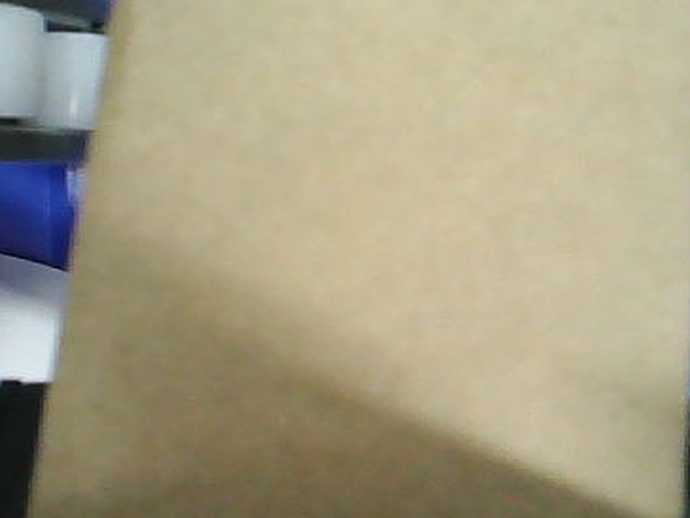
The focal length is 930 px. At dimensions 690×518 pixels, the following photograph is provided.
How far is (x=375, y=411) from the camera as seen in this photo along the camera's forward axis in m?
0.080

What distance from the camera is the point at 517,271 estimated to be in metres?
0.079

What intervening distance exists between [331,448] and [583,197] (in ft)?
0.098

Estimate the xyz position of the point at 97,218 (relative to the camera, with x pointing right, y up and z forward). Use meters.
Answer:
(-0.022, 0.004, 0.081)

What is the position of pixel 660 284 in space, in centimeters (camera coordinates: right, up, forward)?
(2.6, -0.2, 7.9)

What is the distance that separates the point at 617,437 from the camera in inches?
3.10

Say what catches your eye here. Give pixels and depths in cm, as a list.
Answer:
- cardboard box (392,140): 8.0 cm

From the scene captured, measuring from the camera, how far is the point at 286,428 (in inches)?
3.12

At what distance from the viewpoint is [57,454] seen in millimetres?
79

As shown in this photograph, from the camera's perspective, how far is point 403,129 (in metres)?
0.080

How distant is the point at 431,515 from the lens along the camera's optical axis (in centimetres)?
7.9

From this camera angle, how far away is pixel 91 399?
80mm

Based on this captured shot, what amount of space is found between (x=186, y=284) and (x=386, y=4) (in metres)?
0.030

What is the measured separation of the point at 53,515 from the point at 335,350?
27 millimetres
